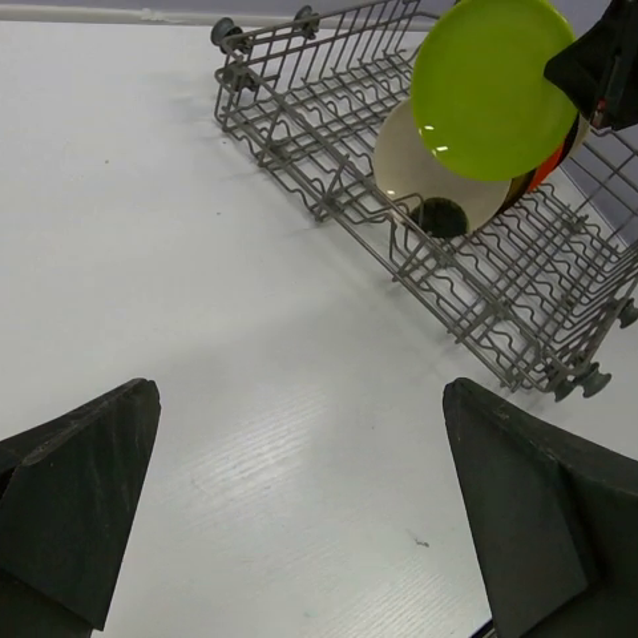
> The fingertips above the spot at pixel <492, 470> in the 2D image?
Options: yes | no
yes
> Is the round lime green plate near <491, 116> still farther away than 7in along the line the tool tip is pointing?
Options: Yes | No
Yes
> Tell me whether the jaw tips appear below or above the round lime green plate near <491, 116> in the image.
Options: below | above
below
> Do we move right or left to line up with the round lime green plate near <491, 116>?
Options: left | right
right
